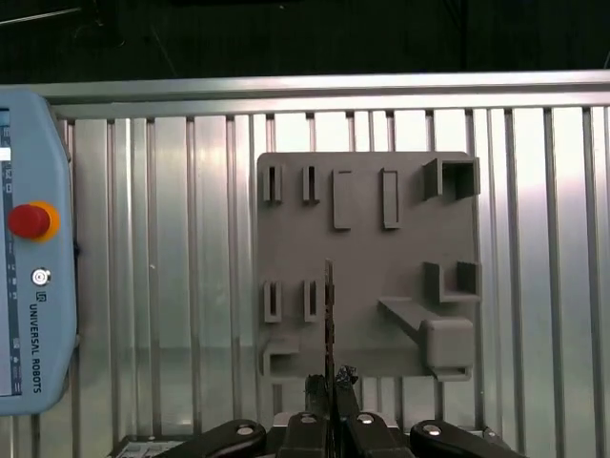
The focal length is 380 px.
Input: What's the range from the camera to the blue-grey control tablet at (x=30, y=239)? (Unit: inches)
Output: Estimated at 13.1 in.
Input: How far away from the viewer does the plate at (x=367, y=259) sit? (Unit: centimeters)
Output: 36.1 cm or so.
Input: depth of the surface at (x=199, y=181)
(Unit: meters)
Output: Maybe 0.368 m.
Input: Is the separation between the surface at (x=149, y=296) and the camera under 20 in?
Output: Yes
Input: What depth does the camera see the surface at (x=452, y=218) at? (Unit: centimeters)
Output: It's 36.2 cm away.
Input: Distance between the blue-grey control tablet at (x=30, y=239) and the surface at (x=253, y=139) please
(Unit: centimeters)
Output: 22.0 cm
